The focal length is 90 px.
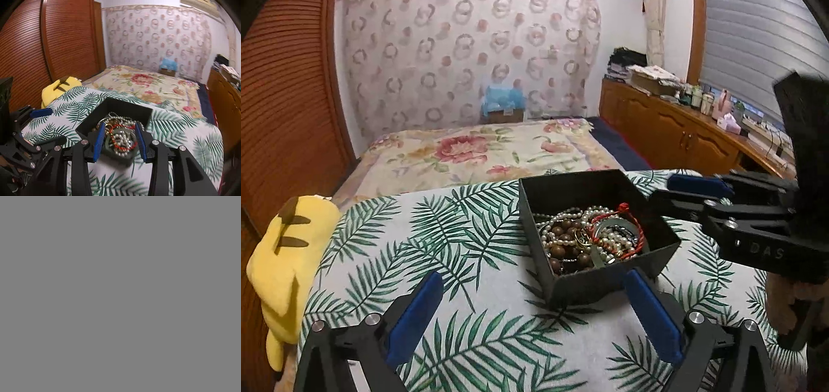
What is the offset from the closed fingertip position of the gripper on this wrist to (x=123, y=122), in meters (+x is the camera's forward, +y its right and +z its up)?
(0.106, 0.008, -0.017)

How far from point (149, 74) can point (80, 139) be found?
1.182 m

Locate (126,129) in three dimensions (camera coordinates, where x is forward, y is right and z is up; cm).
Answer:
(20.7, 1.5, -6.4)

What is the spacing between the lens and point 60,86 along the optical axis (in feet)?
2.011

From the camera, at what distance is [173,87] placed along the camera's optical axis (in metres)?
0.925

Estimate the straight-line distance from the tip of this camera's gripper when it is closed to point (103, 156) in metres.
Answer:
0.105

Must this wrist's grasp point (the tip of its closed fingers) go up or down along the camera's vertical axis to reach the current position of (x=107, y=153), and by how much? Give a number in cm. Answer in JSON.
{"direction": "down", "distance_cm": 6.3}

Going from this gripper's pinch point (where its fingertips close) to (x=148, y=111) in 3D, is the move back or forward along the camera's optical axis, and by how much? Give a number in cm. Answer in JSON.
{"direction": "forward", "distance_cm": 8.0}

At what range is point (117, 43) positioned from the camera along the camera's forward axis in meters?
1.839

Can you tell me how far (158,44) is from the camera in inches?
59.00

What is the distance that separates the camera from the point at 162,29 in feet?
4.115

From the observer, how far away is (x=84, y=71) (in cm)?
109.7

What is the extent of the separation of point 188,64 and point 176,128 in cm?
188.5

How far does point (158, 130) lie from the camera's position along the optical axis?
0.221m

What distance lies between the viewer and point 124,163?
151 mm

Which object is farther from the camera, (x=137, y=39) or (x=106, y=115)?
(x=137, y=39)

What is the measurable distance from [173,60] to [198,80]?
26.75 inches

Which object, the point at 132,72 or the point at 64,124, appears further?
the point at 132,72

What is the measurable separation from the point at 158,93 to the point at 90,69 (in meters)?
0.919

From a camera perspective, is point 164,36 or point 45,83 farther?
point 164,36

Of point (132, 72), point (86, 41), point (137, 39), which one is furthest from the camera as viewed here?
point (137, 39)

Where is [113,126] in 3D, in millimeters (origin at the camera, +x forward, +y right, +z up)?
(218, -16, -58)

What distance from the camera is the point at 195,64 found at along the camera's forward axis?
1283 mm

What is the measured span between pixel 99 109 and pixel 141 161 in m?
0.162

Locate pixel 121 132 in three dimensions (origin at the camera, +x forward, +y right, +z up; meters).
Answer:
(0.203, 0.004, -0.070)

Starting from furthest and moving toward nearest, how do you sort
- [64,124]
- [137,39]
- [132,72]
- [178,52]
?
[137,39] → [178,52] → [132,72] → [64,124]

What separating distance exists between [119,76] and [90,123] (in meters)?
1.010
